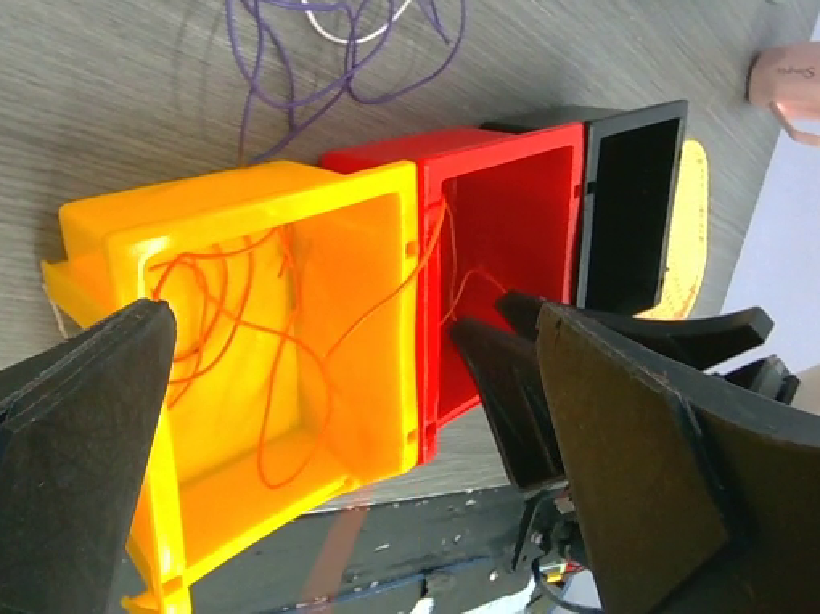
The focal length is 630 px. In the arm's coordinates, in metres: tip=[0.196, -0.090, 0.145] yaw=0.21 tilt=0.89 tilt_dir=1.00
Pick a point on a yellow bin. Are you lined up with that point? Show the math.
Yellow bin: at (351, 364)
Spot straight below the gripper: (227, 250)
Gap right in the picture ≈ 0.075 m
Gap up in the picture ≈ -0.077 m
Picture right, in the arm's axes = (cos(yaw), sin(yaw)) = (cos(0.21), sin(0.21)) = (0.978, 0.208)
Picture up, in the arm's axes = (-sin(yaw), cos(yaw)) = (-0.208, 0.978)
Move = gap right × picture right + gap up × picture up = 0.075 × (0.978, 0.208) + (-0.077) × (-0.208, 0.978) = (0.089, -0.060) m
Target = tip + move = (0.196, -0.090) + (0.089, -0.060) = (0.285, -0.150) m
Distance to move = √(0.089² + (-0.060)²) = 0.107 m
Lined up (within 0.02 m)? 0.107 ≥ 0.02, so no
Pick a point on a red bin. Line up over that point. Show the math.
Red bin: at (507, 187)
Spot straight below the gripper: (227, 250)
Gap right in the picture ≈ 0.194 m
Gap up in the picture ≈ -0.015 m, ignoring height (the point only appears above the landing spot because of the viewpoint)
Picture right, in the arm's axes = (cos(yaw), sin(yaw)) = (cos(0.21), sin(0.21)) = (0.978, 0.208)
Picture up, in the arm's axes = (-sin(yaw), cos(yaw)) = (-0.208, 0.978)
Move = gap right × picture right + gap up × picture up = 0.194 × (0.978, 0.208) + (-0.015) × (-0.208, 0.978) = (0.193, 0.026) m
Target = tip + move = (0.196, -0.090) + (0.193, 0.026) = (0.389, -0.064) m
Distance to move = √(0.193² + 0.026²) = 0.195 m
Lined up before the move (within 0.02 m)? 0.195 ≥ 0.02, so no
